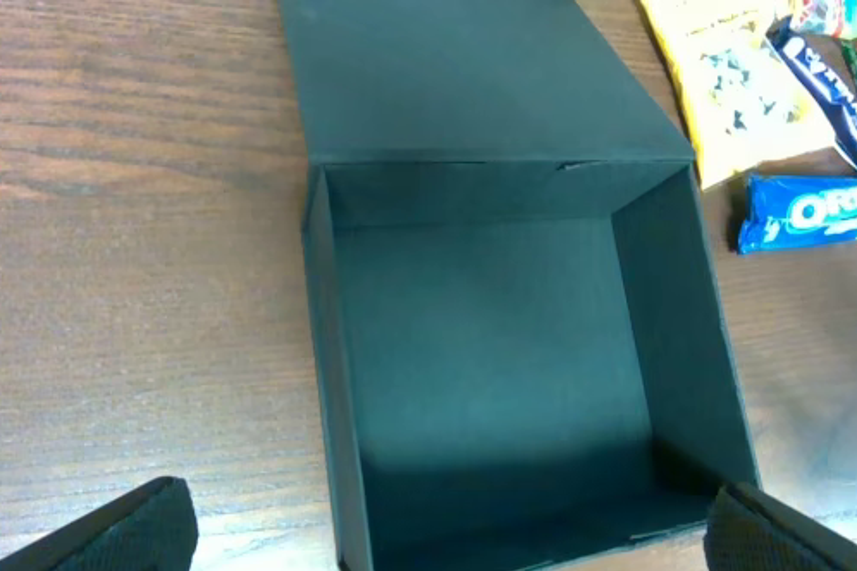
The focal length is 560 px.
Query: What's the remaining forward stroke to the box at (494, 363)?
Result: Around 20.8 centimetres.
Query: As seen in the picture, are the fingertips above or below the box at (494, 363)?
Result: Below.
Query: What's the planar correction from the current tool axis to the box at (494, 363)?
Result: Right 2.8 centimetres, down 9.9 centimetres.
